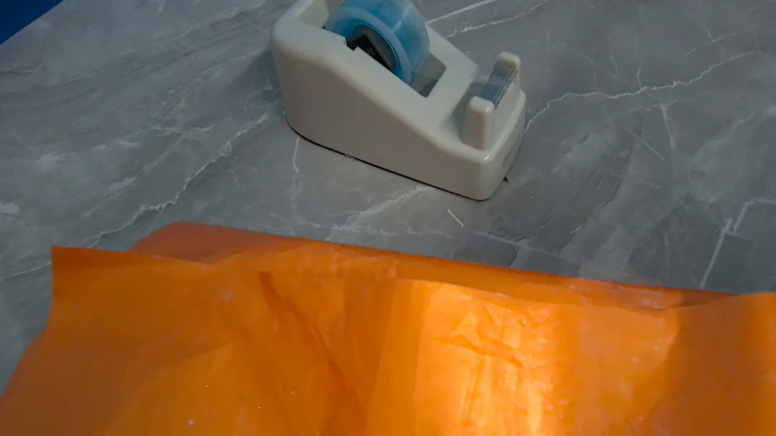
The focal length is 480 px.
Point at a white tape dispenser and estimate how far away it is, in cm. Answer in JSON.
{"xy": [389, 97], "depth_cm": 21.1}
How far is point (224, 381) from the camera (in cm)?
11.4
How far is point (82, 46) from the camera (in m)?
0.285
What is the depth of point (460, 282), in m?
0.116
